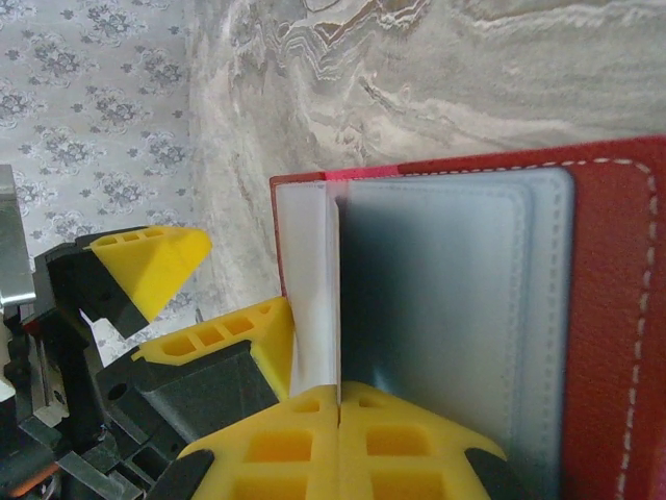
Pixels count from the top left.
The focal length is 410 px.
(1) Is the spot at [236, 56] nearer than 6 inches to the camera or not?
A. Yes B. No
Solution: B.
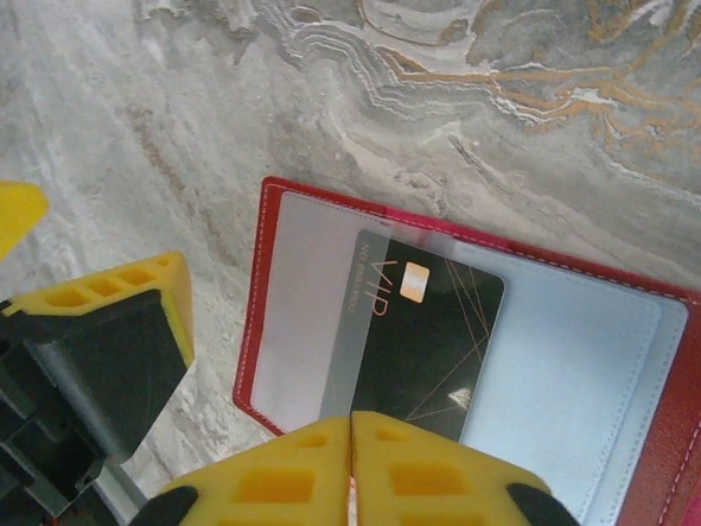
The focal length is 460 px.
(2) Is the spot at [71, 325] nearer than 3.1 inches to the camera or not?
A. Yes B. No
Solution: B.
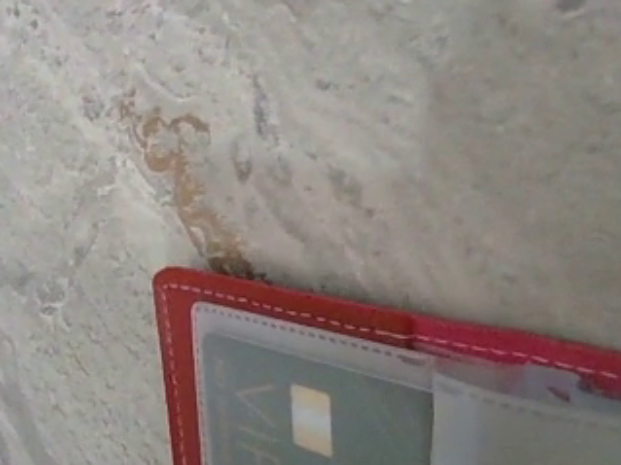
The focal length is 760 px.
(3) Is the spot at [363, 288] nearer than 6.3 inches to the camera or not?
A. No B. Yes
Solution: B.
